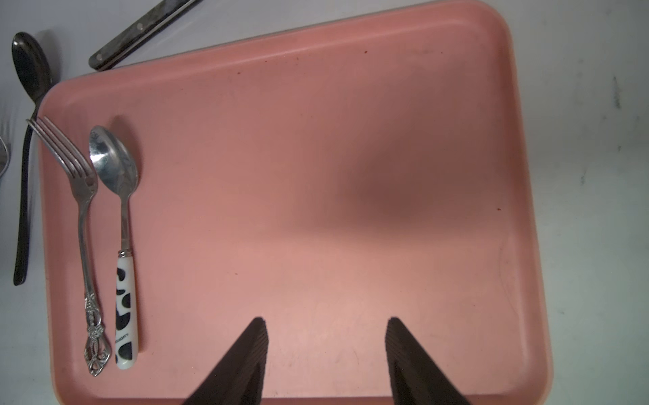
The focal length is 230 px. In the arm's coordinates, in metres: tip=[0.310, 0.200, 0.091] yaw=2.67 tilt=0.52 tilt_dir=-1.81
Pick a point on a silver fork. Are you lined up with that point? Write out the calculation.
Silver fork: at (82, 174)
Going straight down, the gripper lands at: (339, 275)
Gap right in the picture ≈ -0.227 m
Gap up in the picture ≈ 0.073 m
Picture right, in the arm's axes = (cos(yaw), sin(yaw)) = (cos(2.67), sin(2.67)) = (-0.891, 0.454)
Picture up, in the arm's axes = (-sin(yaw), cos(yaw)) = (-0.454, -0.891)
Move = gap right * picture right + gap up * picture up = -0.227 * (-0.891, 0.454) + 0.073 * (-0.454, -0.891) = (0.169, -0.168) m
Goal = tip + move = (0.310, 0.200) + (0.169, -0.168) = (0.479, 0.032) m
Distance to move = sqrt(0.169^2 + (-0.168)^2) = 0.238 m
Lined up (within 0.02 m)? 0.238 >= 0.02, so no
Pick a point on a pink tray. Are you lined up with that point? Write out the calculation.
Pink tray: at (332, 198)
Going straight down, the gripper lands at: (339, 275)
Gap right in the picture ≈ -0.007 m
Gap up in the picture ≈ 0.055 m
Picture right, in the arm's axes = (cos(yaw), sin(yaw)) = (cos(2.67), sin(2.67)) = (-0.891, 0.454)
Picture up, in the arm's axes = (-sin(yaw), cos(yaw)) = (-0.454, -0.891)
Move = gap right * picture right + gap up * picture up = -0.007 * (-0.891, 0.454) + 0.055 * (-0.454, -0.891) = (-0.019, -0.052) m
Goal = tip + move = (0.310, 0.200) + (-0.019, -0.052) = (0.291, 0.148) m
Distance to move = sqrt((-0.019)^2 + (-0.052)^2) = 0.055 m
Lined up (within 0.02 m)? 0.055 >= 0.02, so no
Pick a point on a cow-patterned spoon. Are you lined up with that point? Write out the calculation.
Cow-patterned spoon: at (113, 162)
Going straight down, the gripper lands at: (339, 275)
Gap right in the picture ≈ -0.185 m
Gap up in the picture ≈ 0.081 m
Picture right, in the arm's axes = (cos(yaw), sin(yaw)) = (cos(2.67), sin(2.67)) = (-0.891, 0.454)
Picture up, in the arm's axes = (-sin(yaw), cos(yaw)) = (-0.454, -0.891)
Move = gap right * picture right + gap up * picture up = -0.185 * (-0.891, 0.454) + 0.081 * (-0.454, -0.891) = (0.128, -0.156) m
Goal = tip + move = (0.310, 0.200) + (0.128, -0.156) = (0.438, 0.044) m
Distance to move = sqrt(0.128^2 + (-0.156)^2) = 0.202 m
Lined up (within 0.02 m)? 0.202 >= 0.02, so no
